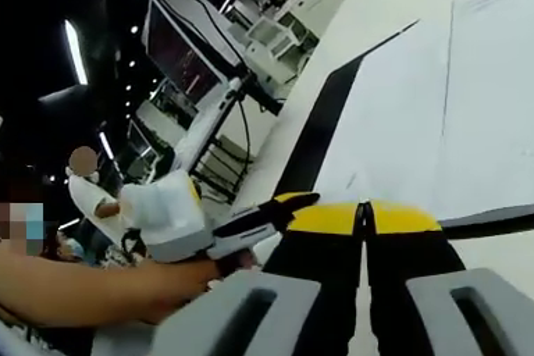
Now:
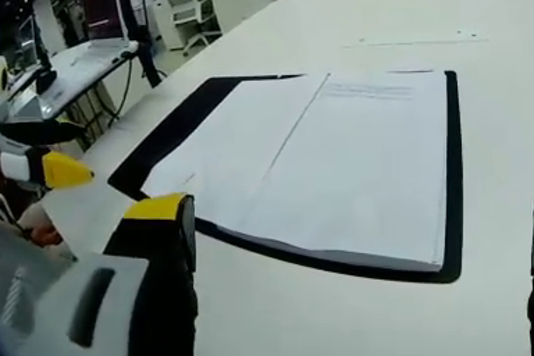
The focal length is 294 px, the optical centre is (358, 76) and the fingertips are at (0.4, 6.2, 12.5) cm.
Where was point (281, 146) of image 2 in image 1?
[444, 92]
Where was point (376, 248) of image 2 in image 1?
out of view
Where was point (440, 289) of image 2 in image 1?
out of view
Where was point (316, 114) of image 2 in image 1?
[463, 41]
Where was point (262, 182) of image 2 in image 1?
[441, 145]
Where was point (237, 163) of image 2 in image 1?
[400, 137]
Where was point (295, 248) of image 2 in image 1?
[525, 207]
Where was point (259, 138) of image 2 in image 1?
[413, 97]
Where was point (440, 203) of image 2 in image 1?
out of view
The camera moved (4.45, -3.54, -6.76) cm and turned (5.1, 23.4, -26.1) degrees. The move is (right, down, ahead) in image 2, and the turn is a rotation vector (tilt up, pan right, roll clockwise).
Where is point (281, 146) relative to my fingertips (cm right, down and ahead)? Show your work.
In image 1: (444, 92)
Lens distortion: too large to triangulate
Depth by eye: about 33.3 cm
Right of the camera: about -9.1 cm
Down from the camera: about 8.3 cm
From the fingertips = (right, down, depth) - fingertips = (-9.1, 8.3, 33.3) - (0.4, 6.2, 12.5) = (-9.5, 2.1, 20.8) cm
If I closed now, would that point be between the fingertips? no
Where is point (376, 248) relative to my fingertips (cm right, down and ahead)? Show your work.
In image 1: out of view, so can't triangulate
Depth by eye: about 20.0 cm
Right of the camera: about 1.4 cm
Down from the camera: about 13.4 cm
From the fingertips = (right, down, depth) - fingertips = (1.4, 13.4, 20.0) - (0.4, 6.2, 12.5) = (1.0, 7.2, 7.5) cm
If I closed now, would that point be between the fingertips? no
